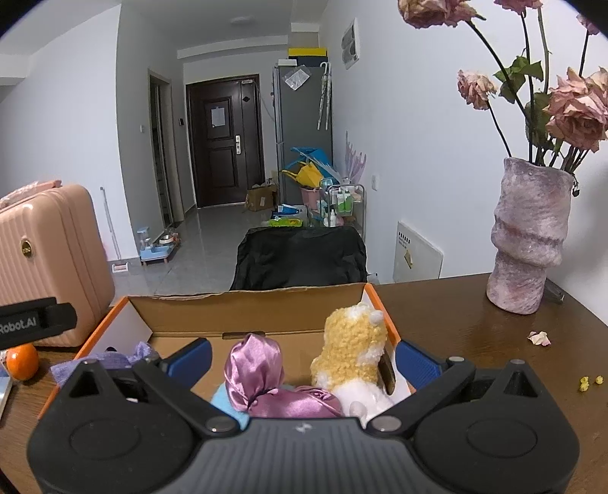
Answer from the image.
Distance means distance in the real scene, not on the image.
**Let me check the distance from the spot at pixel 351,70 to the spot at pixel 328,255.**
Looks like 157 centimetres.

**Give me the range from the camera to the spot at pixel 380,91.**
Around 130 centimetres.

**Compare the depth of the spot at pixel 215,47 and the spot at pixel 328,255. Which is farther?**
The spot at pixel 215,47 is farther.

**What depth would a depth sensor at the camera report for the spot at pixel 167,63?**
274 centimetres or so.

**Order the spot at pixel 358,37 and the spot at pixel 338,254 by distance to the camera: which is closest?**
the spot at pixel 338,254

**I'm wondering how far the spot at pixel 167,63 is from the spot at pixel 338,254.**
approx 385 centimetres

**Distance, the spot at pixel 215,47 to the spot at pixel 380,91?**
~345 centimetres

